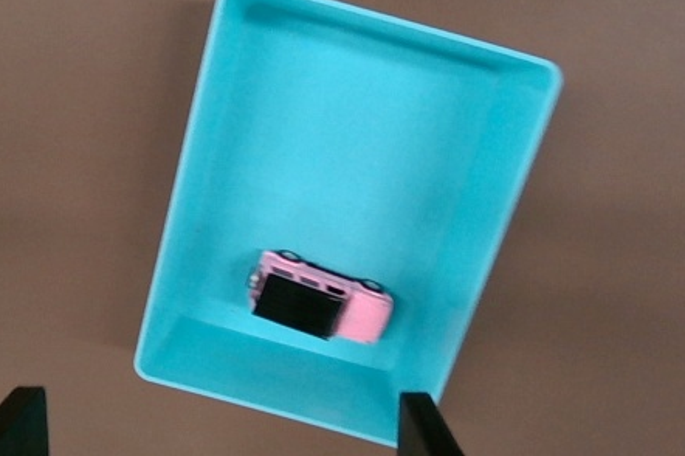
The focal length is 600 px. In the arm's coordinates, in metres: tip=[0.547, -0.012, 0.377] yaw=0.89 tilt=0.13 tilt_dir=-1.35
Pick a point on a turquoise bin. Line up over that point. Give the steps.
Turquoise bin: pixel (361, 140)
Going straight down, the gripper lands at: (285, 162)
Error right in the image ≈ 0.065 m
Error up in the image ≈ 0.019 m
Image right, in the arm's axes = (cos(yaw), sin(yaw)) = (cos(0.89), sin(0.89)) = (0.629, 0.777)
Image up, in the arm's axes = (-sin(yaw), cos(yaw)) = (-0.777, 0.629)
Move = error right × image right + error up × image up = 0.065 × (0.629, 0.777) + 0.019 × (-0.777, 0.629) = (0.026, 0.062) m
Goal = tip + move = (0.547, -0.012) + (0.026, 0.062) = (0.573, 0.050) m
Length of the move = √(0.026² + 0.062²) = 0.067 m
Already lined up (within 0.02 m)? 0.067 ≥ 0.02, so no
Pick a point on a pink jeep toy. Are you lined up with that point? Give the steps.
Pink jeep toy: pixel (296, 292)
Going straight down, the gripper lands at: (285, 162)
Error right in the image ≈ 0.010 m
Error up in the image ≈ -0.103 m
Image right, in the arm's axes = (cos(yaw), sin(yaw)) = (cos(0.89), sin(0.89)) = (0.629, 0.777)
Image up, in the arm's axes = (-sin(yaw), cos(yaw)) = (-0.777, 0.629)
Move = error right × image right + error up × image up = 0.010 × (0.629, 0.777) + (-0.103) × (-0.777, 0.629) = (0.086, -0.057) m
Goal = tip + move = (0.547, -0.012) + (0.086, -0.057) = (0.633, -0.069) m
Length of the move = √(0.086² + (-0.057)²) = 0.103 m
Lined up (within 0.02 m)? 0.103 ≥ 0.02, so no
